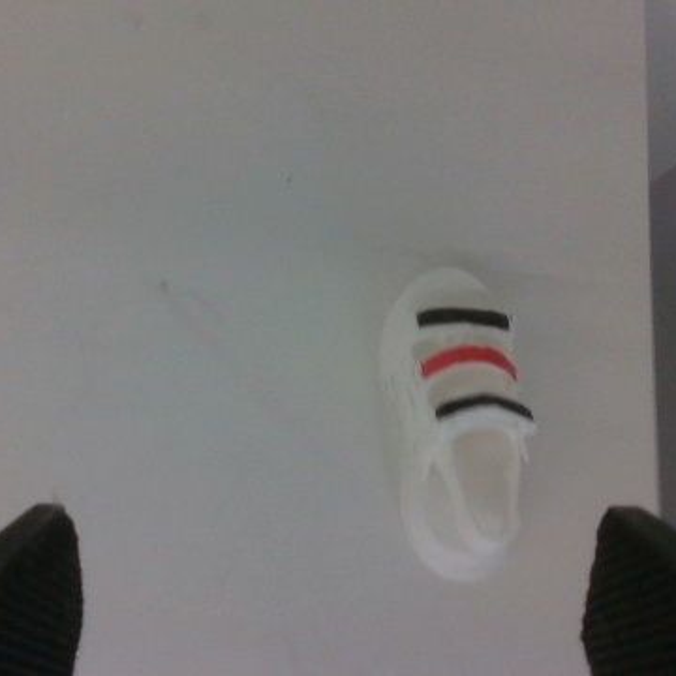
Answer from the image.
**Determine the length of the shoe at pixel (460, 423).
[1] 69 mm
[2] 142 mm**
[2] 142 mm

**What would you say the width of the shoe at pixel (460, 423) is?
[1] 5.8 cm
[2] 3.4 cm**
[1] 5.8 cm

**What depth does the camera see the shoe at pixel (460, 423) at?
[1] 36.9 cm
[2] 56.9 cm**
[1] 36.9 cm

